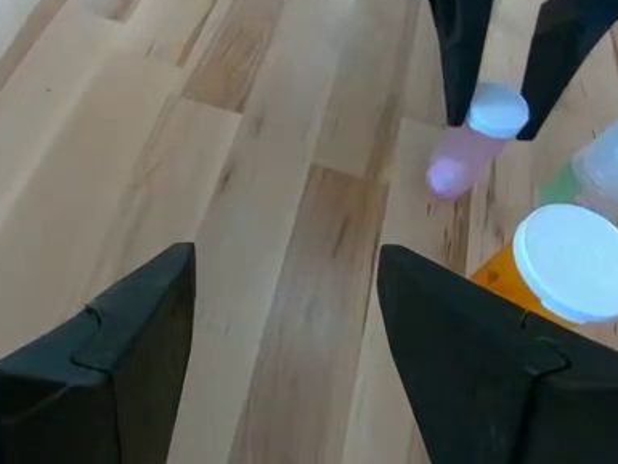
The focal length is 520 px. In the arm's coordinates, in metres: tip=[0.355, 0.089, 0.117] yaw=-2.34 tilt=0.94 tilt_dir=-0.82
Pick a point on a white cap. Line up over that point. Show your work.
White cap: at (575, 256)
Where the gripper would land: (253, 395)
Gap right in the image ~ 0.114 m
Gap up in the image ~ 0.037 m
Image right, in the arm's axes = (cos(yaw), sin(yaw)) = (cos(-2.34), sin(-2.34)) = (-0.696, -0.718)
Image up, in the arm's axes = (-sin(yaw), cos(yaw)) = (0.718, -0.696)
Move = gap right * image right + gap up * image up = 0.114 * (-0.696, -0.718) + 0.037 * (0.718, -0.696) = (-0.053, -0.108) m
Target = tip + move = (0.355, 0.089) + (-0.053, -0.108) = (0.302, -0.019) m
Length of the move = sqrt((-0.053)**2 + (-0.108)**2) = 0.120 m
Already lined up (within 0.02 m)? 0.120 >= 0.02, so no
